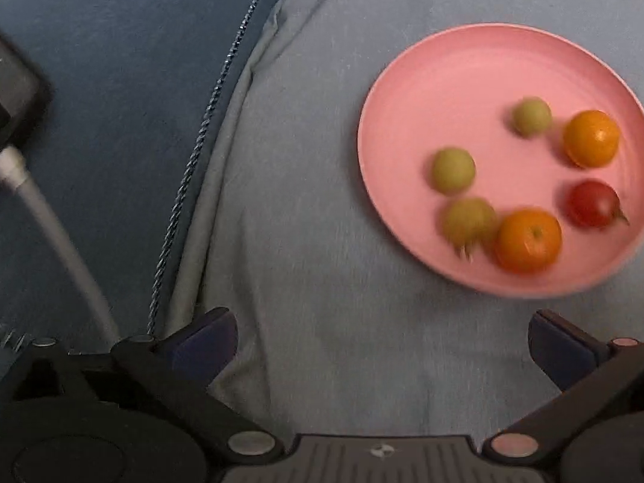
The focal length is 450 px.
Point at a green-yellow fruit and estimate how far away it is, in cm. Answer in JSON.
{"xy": [469, 221], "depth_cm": 25.1}
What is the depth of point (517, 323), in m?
0.245
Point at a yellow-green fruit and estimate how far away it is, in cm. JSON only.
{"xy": [452, 167], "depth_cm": 26.8}
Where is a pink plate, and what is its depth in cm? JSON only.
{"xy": [449, 91], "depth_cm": 30.6}
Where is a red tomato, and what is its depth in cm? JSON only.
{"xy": [593, 205], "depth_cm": 25.1}
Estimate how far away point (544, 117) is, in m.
0.282
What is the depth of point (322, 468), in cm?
5.5
